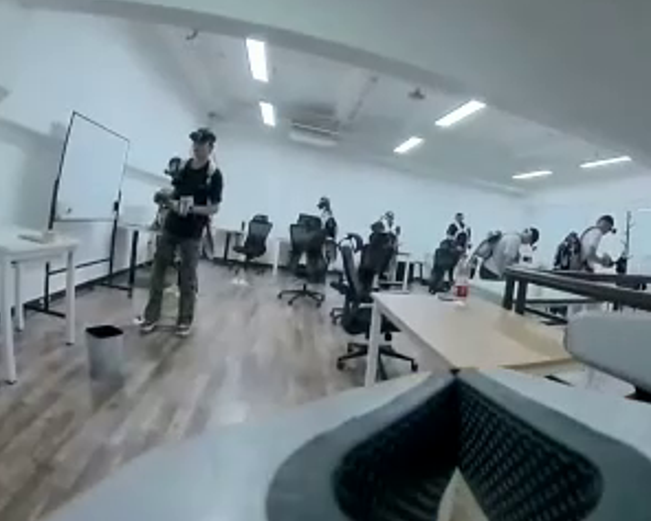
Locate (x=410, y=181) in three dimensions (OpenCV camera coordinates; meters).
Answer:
(1.561, -1.506, 6.102)

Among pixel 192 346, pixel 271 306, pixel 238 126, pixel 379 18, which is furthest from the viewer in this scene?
pixel 238 126

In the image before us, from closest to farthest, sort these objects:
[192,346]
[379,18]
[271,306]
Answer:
1. [379,18]
2. [192,346]
3. [271,306]

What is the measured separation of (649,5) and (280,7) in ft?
10.142

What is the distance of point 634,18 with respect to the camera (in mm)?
1612

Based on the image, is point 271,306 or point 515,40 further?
point 271,306

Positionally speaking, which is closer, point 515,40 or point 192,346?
point 515,40

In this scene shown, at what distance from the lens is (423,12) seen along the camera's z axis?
1687 millimetres

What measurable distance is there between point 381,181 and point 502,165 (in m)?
2.334

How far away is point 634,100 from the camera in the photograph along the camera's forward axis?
1819 millimetres

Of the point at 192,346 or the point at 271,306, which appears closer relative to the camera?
the point at 192,346

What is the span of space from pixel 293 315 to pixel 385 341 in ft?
5.398

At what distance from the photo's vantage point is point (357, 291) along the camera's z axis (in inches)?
107.75

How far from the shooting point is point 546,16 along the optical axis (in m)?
1.669

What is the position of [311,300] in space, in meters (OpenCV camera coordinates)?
(-0.222, 0.598, 5.256)

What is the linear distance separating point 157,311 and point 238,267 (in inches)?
152.12

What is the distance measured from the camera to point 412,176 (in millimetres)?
6076

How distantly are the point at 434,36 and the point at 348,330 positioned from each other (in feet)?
7.520

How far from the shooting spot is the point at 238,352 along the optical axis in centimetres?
297.0

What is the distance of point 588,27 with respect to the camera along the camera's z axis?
1.667 metres

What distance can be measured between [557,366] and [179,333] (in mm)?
3088

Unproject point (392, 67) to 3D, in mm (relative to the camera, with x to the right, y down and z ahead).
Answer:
(352, -1195, 1831)

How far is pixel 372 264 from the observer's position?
3.962 metres
